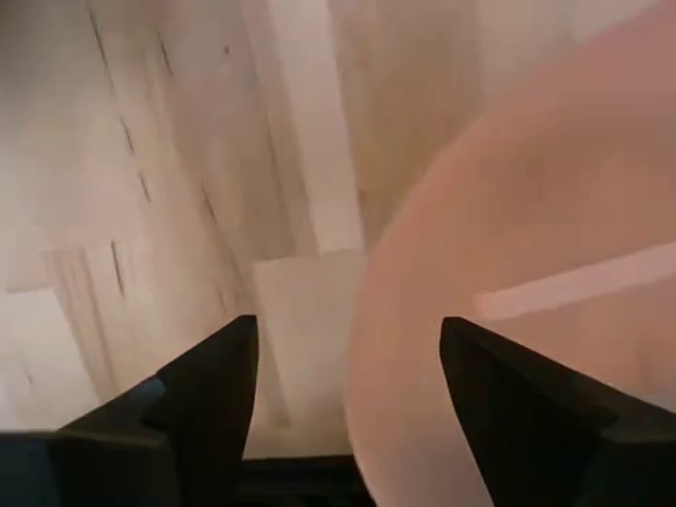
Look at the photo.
Prompt: Is the spot at pixel (489, 258) or the spot at pixel (307, 34) the nearer one?
Response: The spot at pixel (307, 34)

Prompt: Which is further off, the spot at pixel (475, 390) or the spot at pixel (72, 238)?
Response: The spot at pixel (72, 238)

Prompt: Quick one: depth of the spot at pixel (349, 310)?
Response: 18cm

